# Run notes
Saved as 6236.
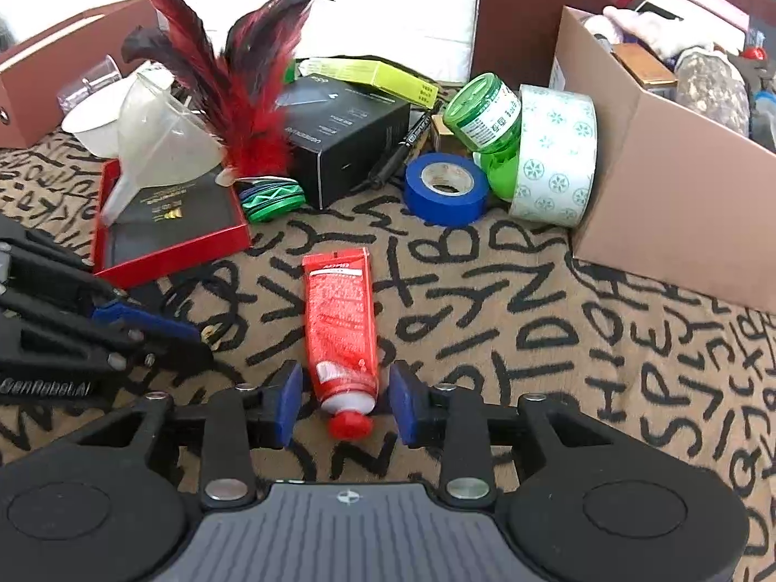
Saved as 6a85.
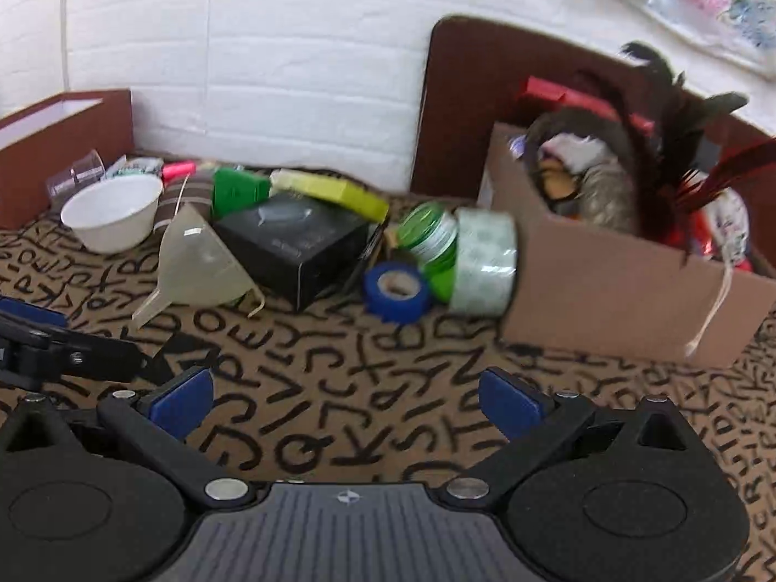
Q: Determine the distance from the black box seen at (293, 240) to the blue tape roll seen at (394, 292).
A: 9.5cm.
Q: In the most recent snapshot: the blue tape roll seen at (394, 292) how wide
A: 5.6cm.
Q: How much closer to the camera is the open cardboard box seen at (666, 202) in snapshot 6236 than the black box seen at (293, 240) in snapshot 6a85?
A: 15.8cm.
